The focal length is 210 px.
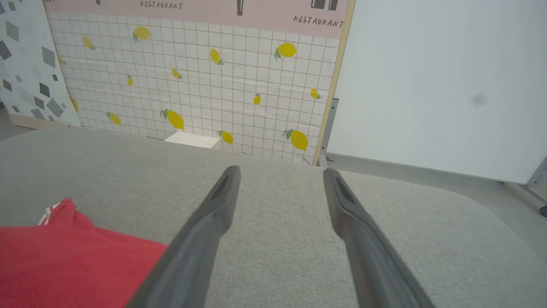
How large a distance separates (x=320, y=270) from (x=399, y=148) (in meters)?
1.04

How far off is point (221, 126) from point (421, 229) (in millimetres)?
849

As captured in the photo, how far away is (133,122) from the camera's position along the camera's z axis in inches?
41.48

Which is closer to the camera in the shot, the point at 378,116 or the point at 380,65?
the point at 380,65

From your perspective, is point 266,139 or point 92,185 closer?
point 92,185

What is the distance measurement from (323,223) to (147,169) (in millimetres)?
310

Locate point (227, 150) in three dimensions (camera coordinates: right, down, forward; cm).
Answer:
(-22.1, -1.4, 102.5)

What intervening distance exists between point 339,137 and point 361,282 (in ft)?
3.59

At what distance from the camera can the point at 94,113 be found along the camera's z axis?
1.07 meters

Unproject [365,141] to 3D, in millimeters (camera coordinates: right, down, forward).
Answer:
(471, -59, 1092)

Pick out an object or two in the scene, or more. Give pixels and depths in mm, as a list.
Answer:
- garment [64,256]: 190 mm

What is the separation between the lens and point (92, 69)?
3.115 ft

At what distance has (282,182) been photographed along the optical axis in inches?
15.23

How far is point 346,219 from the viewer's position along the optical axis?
0.08m

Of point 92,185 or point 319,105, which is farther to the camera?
point 319,105

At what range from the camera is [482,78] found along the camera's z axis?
2.880 feet

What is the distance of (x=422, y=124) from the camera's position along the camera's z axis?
100.7 cm

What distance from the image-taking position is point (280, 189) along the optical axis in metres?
0.36
